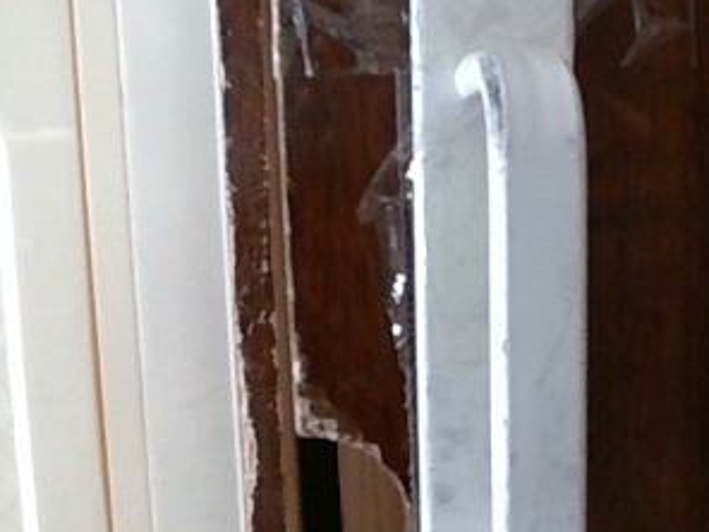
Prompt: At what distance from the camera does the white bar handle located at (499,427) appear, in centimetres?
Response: It's about 14.3 cm away.

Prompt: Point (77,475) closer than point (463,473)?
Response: no

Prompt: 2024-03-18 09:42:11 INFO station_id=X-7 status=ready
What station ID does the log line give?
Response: X-7

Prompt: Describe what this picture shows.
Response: It is a close-up of a pale metallic pull handle on a dark brown, wood-look door with a broken edge, beside a light-coloured frame.

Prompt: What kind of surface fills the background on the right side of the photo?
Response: It is a dark brown surface that looks like wood.

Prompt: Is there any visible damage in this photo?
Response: Yes, there are broken, chipped edges.

